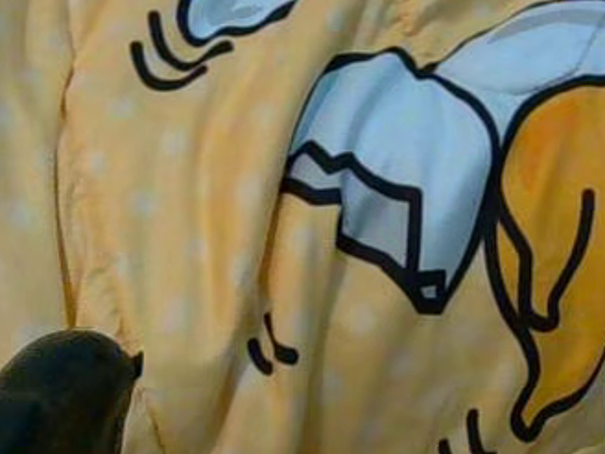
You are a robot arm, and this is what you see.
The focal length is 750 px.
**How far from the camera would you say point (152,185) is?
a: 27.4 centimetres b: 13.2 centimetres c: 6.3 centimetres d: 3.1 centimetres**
a

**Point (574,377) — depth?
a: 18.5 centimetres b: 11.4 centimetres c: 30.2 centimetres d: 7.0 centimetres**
c

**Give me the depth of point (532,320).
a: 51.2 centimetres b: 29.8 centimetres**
b

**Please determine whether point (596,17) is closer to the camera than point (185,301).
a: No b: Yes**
a

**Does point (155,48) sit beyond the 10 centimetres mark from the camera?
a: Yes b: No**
a

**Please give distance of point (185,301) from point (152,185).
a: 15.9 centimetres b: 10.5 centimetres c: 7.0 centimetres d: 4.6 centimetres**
d

